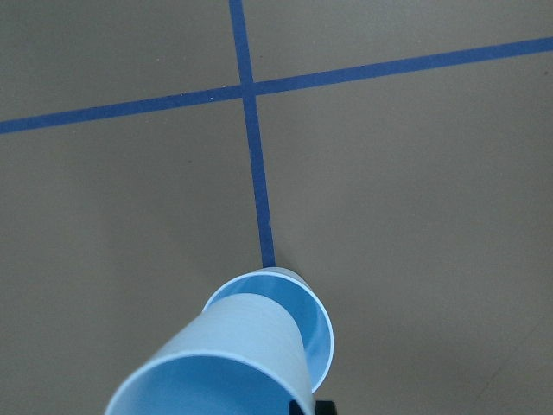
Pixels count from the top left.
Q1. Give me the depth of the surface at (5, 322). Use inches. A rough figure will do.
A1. The depth is 12 inches.

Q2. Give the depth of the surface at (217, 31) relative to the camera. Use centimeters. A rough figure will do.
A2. It's 30 centimeters away.

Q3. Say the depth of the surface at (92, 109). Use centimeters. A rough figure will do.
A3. The depth is 30 centimeters.

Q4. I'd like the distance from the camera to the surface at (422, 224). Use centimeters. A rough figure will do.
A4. Approximately 29 centimeters.

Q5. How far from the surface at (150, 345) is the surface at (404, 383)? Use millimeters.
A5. Just about 193 millimeters.

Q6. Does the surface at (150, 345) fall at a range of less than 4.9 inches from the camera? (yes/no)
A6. no

